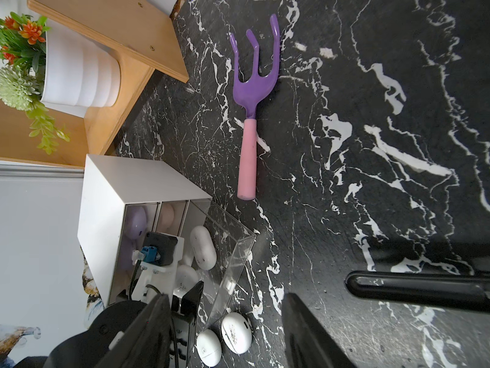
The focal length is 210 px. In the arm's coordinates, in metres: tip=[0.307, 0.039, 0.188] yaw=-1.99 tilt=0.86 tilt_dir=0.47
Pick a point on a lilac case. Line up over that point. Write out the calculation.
Lilac case: at (136, 223)
Going straight down, the gripper lands at: (335, 240)
Error right in the image ≈ -0.218 m
Error up in the image ≈ 0.009 m
Image right, in the arm's axes = (cos(yaw), sin(yaw)) = (cos(-1.99), sin(-1.99)) = (-0.407, -0.913)
Image up, in the arm's axes = (-sin(yaw), cos(yaw)) = (0.913, -0.407)
Move = error right * image right + error up * image up = -0.218 * (-0.407, -0.913) + 0.009 * (0.913, -0.407) = (0.097, 0.195) m
Goal = tip + move = (0.307, 0.039) + (0.097, 0.195) = (0.404, 0.234) m
Distance to move = sqrt(0.097^2 + 0.195^2) = 0.218 m
Lined up already (within 0.02 m)? 0.218 >= 0.02, so no
